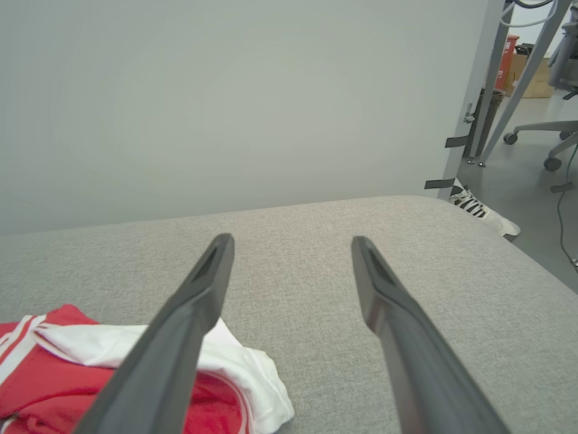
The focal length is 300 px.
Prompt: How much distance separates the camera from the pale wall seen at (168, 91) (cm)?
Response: Approximately 46.2 cm

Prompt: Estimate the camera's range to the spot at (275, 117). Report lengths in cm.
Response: Approximately 49.8 cm

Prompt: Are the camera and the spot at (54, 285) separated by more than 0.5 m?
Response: No

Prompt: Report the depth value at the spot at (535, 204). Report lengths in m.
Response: Approximately 1.085 m

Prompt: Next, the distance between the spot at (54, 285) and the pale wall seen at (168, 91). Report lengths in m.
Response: Approximately 0.330 m

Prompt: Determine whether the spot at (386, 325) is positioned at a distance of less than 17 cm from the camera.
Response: Yes

